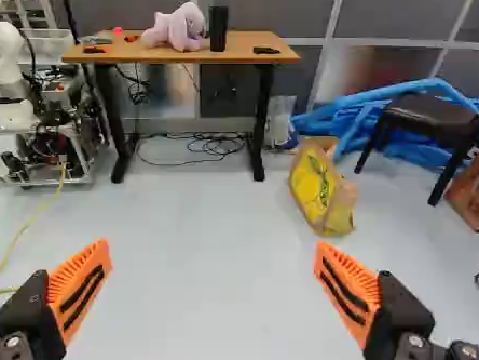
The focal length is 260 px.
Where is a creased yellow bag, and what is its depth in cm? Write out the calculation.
Position in the image: (317, 191)
Edge pixels: (305, 140), (338, 235)
Apparent size = √((338 − 305)² + (235 − 140)²) = 101 px
Actual size ≈ 52.2 cm
Depth = focal length × actual size / apparent size = 260 × 52.2 / 101 = 134.4 cm
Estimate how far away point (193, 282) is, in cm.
110.7
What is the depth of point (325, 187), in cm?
126.9
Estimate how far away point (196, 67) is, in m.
1.746
